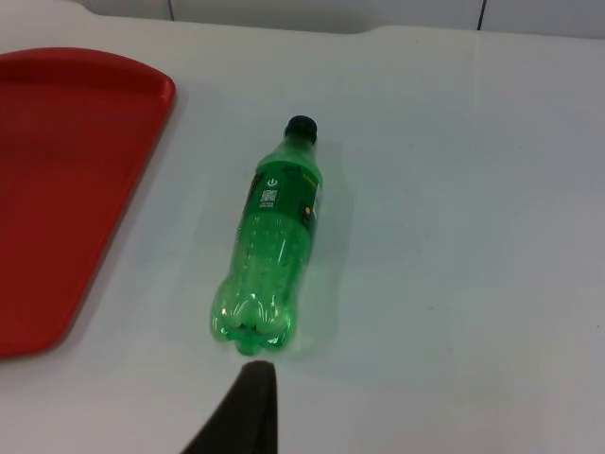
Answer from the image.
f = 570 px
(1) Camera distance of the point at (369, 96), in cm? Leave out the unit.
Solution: 64.5
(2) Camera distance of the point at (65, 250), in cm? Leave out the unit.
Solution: 50.3
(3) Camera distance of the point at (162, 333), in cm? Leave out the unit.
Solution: 45.1
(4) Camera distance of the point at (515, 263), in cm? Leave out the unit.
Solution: 48.8
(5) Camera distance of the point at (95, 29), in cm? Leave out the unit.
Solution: 74.3
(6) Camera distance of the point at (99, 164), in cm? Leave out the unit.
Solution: 57.5
